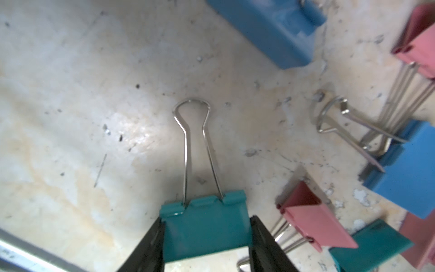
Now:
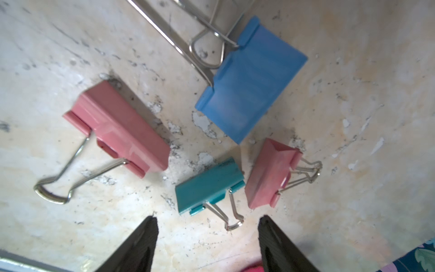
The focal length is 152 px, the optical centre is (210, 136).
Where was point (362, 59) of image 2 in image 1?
out of view
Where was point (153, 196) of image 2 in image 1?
[312, 263]
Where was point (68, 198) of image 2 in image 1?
out of view
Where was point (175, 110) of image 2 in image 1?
[341, 191]
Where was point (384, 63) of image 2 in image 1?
out of view
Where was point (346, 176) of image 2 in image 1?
out of view
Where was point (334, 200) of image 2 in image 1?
out of view
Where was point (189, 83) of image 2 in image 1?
[355, 169]
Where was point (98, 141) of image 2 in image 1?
[296, 226]
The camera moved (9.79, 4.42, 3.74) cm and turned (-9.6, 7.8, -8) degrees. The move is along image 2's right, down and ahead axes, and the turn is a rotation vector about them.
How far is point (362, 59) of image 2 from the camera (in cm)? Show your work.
Match in image 1: out of view, so can't triangulate
Estimated depth ≈ 10.9 cm
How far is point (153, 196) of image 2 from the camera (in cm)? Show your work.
Match in image 1: (312, 263)
Lens distortion: small, but non-square pixels can throw off triangulation
Estimated depth ≈ 11.5 cm
